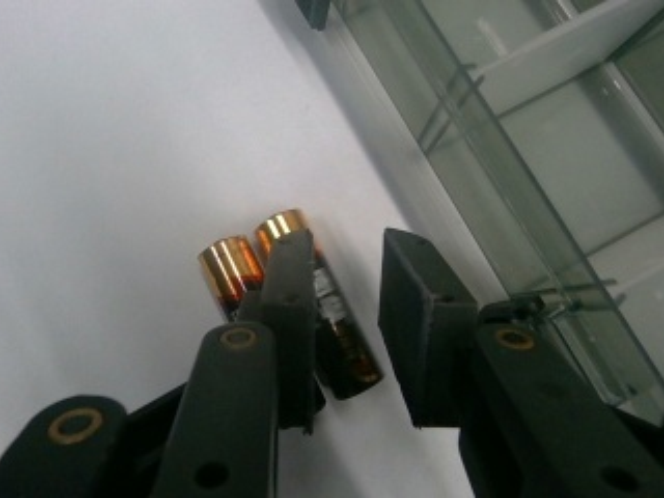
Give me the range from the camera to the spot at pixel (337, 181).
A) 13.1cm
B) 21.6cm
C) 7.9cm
A
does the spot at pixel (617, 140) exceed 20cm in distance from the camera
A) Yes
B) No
B
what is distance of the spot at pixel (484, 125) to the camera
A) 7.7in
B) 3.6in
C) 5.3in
B
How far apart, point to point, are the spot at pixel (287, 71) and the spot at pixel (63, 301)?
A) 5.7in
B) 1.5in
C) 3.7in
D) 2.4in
C
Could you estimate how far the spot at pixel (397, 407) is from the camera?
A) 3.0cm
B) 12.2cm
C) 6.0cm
B
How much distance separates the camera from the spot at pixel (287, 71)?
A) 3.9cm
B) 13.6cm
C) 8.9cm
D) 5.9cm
B
